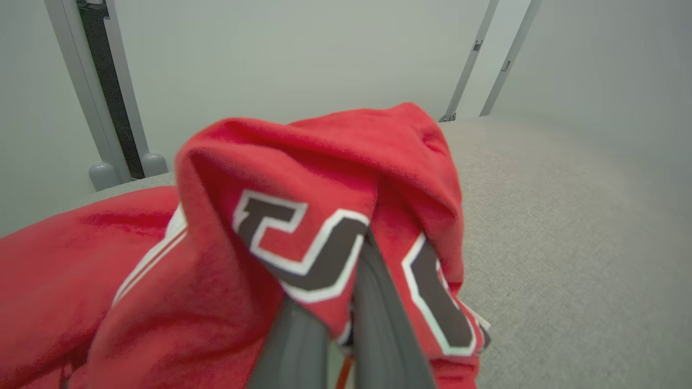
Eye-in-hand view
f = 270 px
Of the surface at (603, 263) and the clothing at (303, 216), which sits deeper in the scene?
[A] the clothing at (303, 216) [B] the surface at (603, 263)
B
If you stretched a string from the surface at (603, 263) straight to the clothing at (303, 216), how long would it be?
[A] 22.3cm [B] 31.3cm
B
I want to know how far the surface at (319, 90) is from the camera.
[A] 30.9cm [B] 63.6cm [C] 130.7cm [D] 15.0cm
B
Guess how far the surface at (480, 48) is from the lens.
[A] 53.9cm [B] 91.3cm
B
